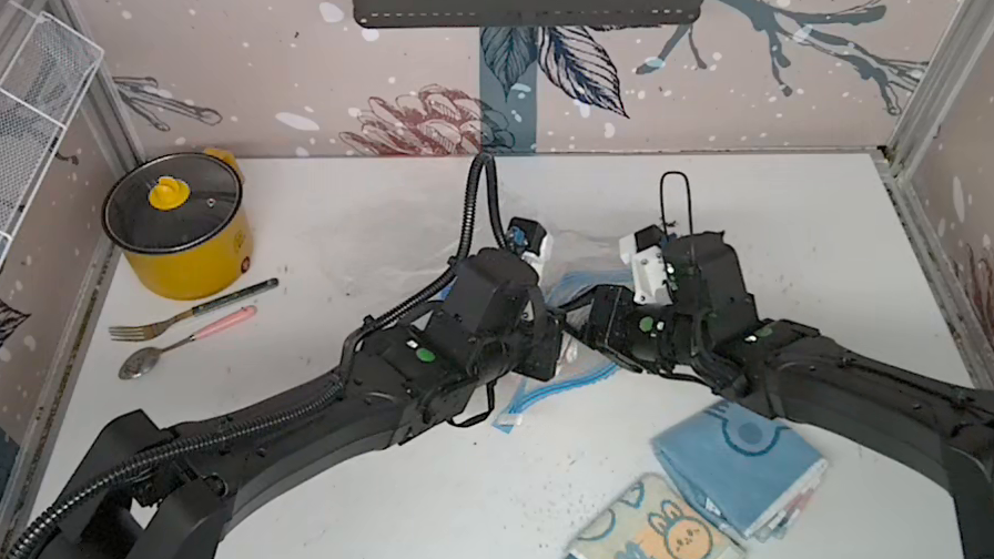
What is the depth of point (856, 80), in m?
1.18
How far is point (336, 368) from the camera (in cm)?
58.0
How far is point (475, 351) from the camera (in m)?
0.65
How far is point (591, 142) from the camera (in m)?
1.25
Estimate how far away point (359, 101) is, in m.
1.20
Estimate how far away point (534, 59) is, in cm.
115.7
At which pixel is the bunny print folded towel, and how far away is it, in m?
(642, 530), 0.850 m
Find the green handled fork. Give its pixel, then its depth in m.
(122, 334), 1.029 m
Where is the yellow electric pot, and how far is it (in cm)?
(180, 222), 100.0 cm
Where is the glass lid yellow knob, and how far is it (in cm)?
(176, 201), 100.4 cm
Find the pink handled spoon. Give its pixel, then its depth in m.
(144, 358), 1.015 m
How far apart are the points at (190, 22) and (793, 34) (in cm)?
82.8
